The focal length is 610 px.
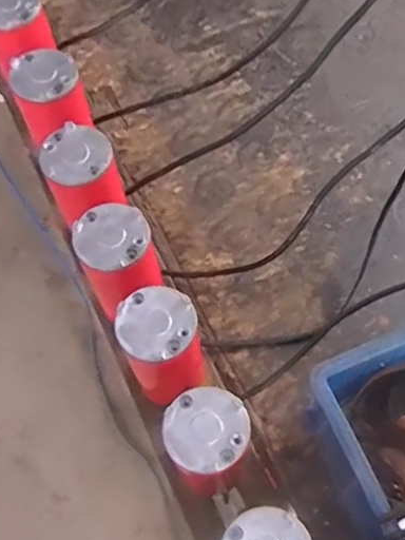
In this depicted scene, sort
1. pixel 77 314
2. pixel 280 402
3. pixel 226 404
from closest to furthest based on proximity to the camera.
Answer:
pixel 226 404 < pixel 280 402 < pixel 77 314

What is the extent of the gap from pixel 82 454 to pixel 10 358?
333 mm

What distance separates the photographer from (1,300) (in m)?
1.710

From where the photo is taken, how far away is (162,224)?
841 millimetres

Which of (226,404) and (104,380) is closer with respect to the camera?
(226,404)

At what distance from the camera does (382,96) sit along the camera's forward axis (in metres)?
0.936

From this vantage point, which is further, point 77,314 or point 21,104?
point 77,314

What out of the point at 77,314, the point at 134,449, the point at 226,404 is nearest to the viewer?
the point at 226,404

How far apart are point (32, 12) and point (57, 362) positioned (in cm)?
100.6

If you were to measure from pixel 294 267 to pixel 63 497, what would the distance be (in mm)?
972

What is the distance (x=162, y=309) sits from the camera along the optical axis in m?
0.586

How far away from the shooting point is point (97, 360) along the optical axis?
63.37 inches

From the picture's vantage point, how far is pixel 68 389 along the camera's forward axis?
5.169 feet

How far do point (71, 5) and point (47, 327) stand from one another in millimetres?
861

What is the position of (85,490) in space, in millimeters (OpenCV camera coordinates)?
(-279, 531, 1457)

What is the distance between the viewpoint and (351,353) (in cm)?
58.6

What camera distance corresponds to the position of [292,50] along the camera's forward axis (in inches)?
38.85

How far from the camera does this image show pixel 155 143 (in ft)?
2.980

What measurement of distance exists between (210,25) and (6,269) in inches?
39.14

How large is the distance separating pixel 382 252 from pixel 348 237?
0.049m

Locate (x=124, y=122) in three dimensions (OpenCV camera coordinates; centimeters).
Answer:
(-11.0, -21.2, 91.3)

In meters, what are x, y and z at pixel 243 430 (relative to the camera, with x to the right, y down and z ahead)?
(0.036, 0.142, 0.528)

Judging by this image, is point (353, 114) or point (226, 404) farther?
point (353, 114)
